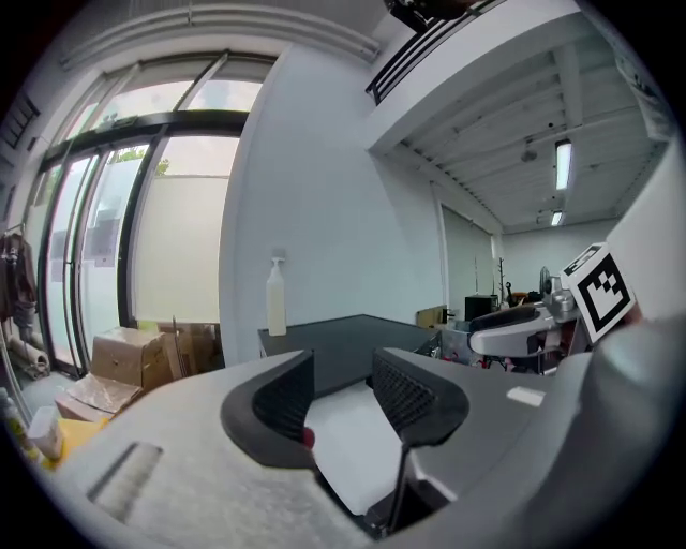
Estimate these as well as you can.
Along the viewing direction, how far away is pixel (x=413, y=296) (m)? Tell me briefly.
From the lens, pixel (x=413, y=296) is about 1.572 m away.
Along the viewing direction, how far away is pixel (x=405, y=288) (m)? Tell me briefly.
From the lens, pixel (x=405, y=288) is about 1.519 m away.
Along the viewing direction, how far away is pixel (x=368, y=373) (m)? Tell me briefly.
From the lens, pixel (x=368, y=373) is about 0.325 m away.
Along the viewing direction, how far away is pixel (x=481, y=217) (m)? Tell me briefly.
From the lens, pixel (x=481, y=217) is about 2.943 m away.
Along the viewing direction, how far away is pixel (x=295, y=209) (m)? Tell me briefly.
From the lens, pixel (x=295, y=209) is about 1.055 m away.
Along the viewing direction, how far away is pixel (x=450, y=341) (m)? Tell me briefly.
From the lens, pixel (x=450, y=341) is about 1.396 m away.
